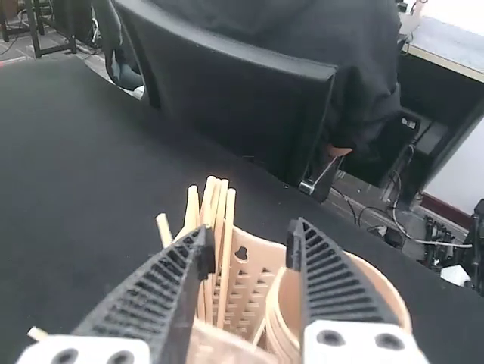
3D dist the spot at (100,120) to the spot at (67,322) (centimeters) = 31
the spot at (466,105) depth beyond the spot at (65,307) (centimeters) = 85
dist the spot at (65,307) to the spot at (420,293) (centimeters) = 40
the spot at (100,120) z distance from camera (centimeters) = 53
